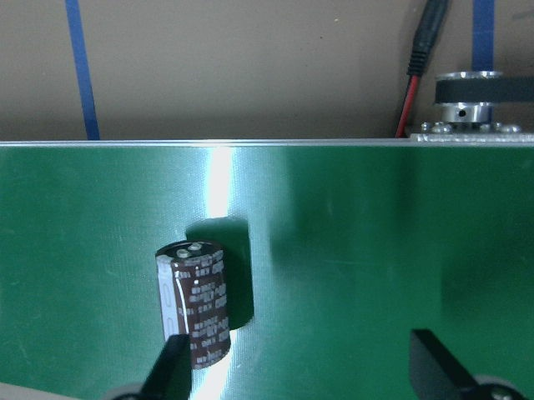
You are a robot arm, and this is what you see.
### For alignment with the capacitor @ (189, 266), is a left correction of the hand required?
yep

